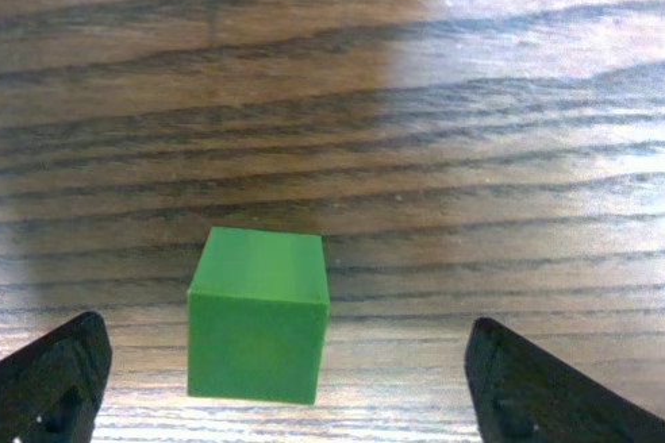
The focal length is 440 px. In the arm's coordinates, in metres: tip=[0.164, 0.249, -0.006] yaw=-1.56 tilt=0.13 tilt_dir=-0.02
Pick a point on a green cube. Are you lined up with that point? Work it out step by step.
Green cube: pixel (258, 295)
Going straight down, the gripper lands at: (287, 340)
Error right in the picture ≈ -0.006 m
Error up in the picture ≈ 0.021 m
Picture right, in the arm's axes = (cos(yaw), sin(yaw)) = (cos(-1.56), sin(-1.56)) = (0.011, -1.000)
Picture up, in the arm's axes = (-sin(yaw), cos(yaw)) = (1.000, 0.011)
Move = error right × picture right + error up × picture up = -0.006 × (0.011, -1.000) + 0.021 × (1.000, 0.011) = (0.021, 0.006) m
Goal = tip + move = (0.164, 0.249) + (0.021, 0.006) = (0.185, 0.255) m
Length of the move = √(0.021² + 0.006²) = 0.022 m
Lined up (within 0.02 m)? 0.022 ≥ 0.02, so no
